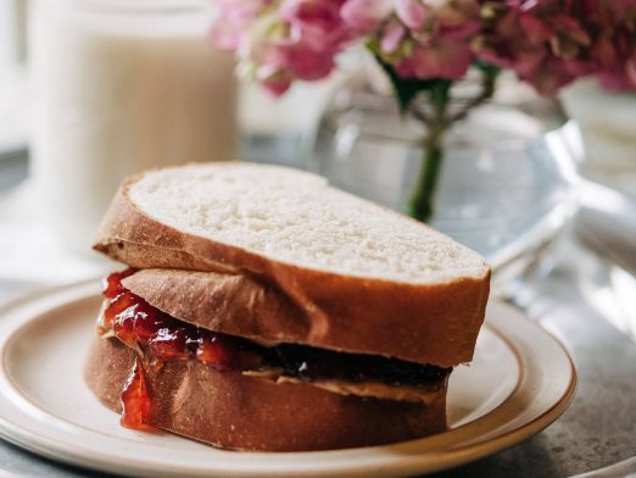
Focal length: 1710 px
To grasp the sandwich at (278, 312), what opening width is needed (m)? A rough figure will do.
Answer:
0.10 meters
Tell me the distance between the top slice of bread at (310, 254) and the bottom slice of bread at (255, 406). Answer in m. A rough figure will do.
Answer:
0.04 meters
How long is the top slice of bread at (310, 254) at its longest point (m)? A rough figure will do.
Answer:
0.11 meters
